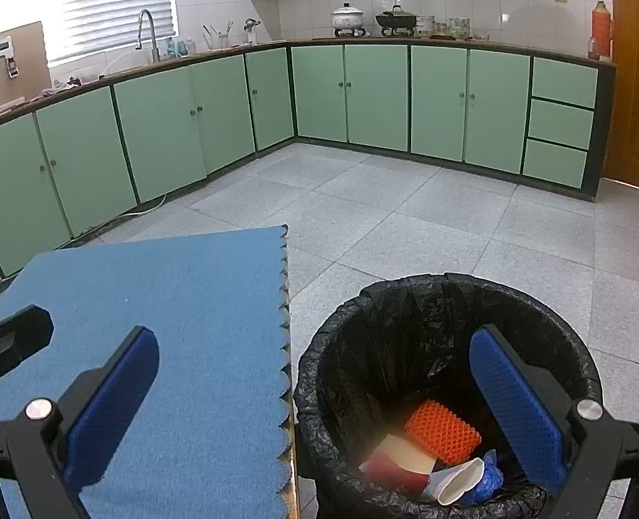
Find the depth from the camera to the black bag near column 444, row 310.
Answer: Approx. 0.50 m
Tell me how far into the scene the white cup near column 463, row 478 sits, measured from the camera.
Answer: Approx. 0.39 m
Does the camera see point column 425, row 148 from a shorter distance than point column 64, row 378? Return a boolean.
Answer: False
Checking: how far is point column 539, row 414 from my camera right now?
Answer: Approx. 0.08 m
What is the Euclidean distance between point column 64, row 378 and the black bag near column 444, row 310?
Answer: Approx. 0.52 m
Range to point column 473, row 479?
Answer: Approx. 0.39 m
